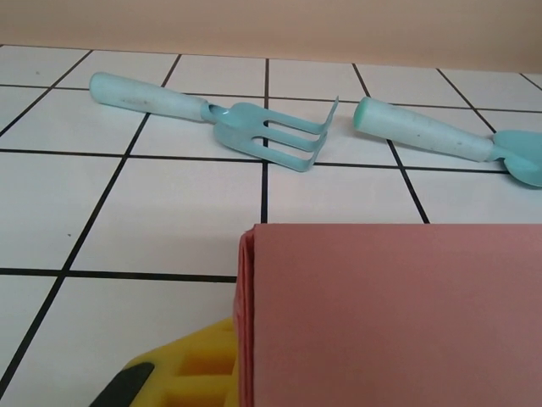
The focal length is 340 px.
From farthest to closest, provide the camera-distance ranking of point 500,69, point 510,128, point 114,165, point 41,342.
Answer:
point 500,69, point 510,128, point 114,165, point 41,342

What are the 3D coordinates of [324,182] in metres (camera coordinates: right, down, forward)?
(0.038, -0.015, 0.228)

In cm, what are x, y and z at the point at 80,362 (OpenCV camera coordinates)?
(-7.7, 6.4, 13.6)

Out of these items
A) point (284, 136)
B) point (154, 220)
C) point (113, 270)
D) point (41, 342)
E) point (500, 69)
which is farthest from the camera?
point (500, 69)

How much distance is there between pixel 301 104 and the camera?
1.007ft

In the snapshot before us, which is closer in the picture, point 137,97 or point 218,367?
point 218,367

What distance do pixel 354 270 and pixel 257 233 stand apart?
21 millimetres

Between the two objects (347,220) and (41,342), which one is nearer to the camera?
(41,342)

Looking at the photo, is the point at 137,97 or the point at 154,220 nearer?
the point at 154,220

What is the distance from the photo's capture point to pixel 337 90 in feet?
1.09

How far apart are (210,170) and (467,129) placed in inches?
8.89

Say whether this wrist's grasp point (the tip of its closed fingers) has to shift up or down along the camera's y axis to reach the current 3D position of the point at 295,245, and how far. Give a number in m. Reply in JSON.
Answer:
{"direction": "up", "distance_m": 0.026}

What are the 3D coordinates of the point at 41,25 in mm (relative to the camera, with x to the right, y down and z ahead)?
(-271, -214, 395)

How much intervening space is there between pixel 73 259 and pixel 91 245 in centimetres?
1.1

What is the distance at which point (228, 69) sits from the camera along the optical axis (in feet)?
1.17

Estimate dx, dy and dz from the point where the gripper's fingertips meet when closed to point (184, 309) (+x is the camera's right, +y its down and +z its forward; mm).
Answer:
(-41, 14, 62)

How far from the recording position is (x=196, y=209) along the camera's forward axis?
203mm

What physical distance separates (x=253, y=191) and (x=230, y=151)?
0.05 meters

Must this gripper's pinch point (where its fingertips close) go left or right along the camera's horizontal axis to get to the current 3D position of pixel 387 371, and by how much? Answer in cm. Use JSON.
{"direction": "right", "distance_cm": 1.7}

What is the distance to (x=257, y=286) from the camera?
0.06m

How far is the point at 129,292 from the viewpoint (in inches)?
6.30

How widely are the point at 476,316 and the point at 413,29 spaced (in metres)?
0.42

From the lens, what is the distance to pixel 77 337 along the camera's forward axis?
0.14m

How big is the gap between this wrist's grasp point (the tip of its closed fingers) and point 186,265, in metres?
0.09

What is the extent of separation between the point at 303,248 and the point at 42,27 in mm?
483

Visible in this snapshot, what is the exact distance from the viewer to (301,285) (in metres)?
0.06

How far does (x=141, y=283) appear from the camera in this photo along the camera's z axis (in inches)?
6.46
